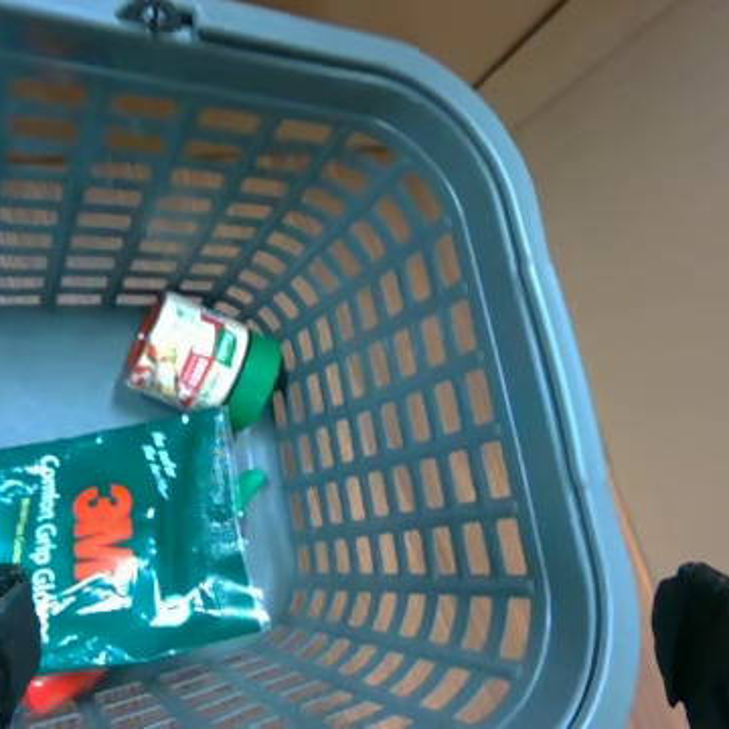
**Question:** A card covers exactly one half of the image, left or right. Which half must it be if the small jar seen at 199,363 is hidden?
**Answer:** left

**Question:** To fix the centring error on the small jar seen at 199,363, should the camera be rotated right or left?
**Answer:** left

